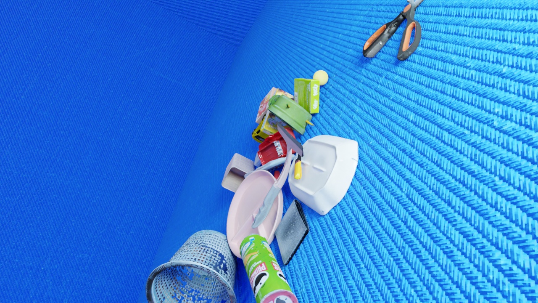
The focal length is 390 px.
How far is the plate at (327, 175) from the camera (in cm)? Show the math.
Edge pixels: (351, 139), (316, 211)
Real span ≈ 17.1 cm
Apparent span = √((351 - 316)² + (211 - 139)²) = 80 px
Depth = focal length · real span / apparent span = 390 · 17.1 / 80 = 83.4 cm
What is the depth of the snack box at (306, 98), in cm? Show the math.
Edge pixels: (309, 78), (309, 113)
Real span ≈ 9.4 cm
Apparent span = 113 - 78 = 35 px
Depth = focal length · real span / apparent span = 390 · 9.4 / 35 = 104.7 cm
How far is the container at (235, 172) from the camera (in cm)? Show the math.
Edge pixels: (246, 157), (227, 189)
Real span ≈ 12.6 cm
Apparent span = √((246 - 227)² + (189 - 157)²) = 37 px
Depth = focal length · real span / apparent span = 390 · 12.6 / 37 = 132.8 cm
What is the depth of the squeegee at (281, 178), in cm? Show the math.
Edge pixels: (278, 122), (252, 228)
Real span ≈ 25.2 cm
Apparent span = √((278 - 252)² + (228 - 122)²) = 109 px
Depth = focal length · real span / apparent span = 390 · 25.2 / 109 = 90.2 cm
